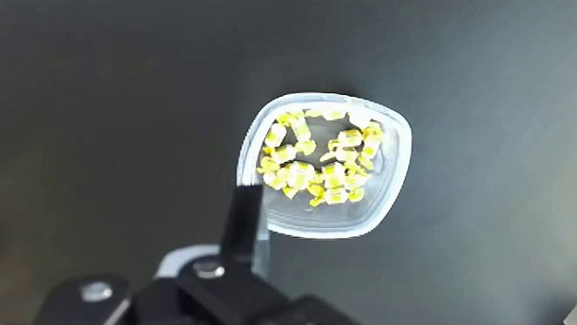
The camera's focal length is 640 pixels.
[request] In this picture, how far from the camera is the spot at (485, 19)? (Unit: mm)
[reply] Around 632 mm.
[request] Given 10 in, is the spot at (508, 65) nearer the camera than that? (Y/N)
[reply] N.
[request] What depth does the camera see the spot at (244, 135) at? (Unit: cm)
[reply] Maybe 68.8 cm.
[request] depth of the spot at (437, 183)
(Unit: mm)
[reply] The camera is 737 mm from the spot at (437, 183).
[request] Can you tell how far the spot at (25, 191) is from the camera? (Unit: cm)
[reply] Roughly 71.0 cm.
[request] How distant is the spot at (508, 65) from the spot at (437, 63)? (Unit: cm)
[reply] Around 7.8 cm, point to point.
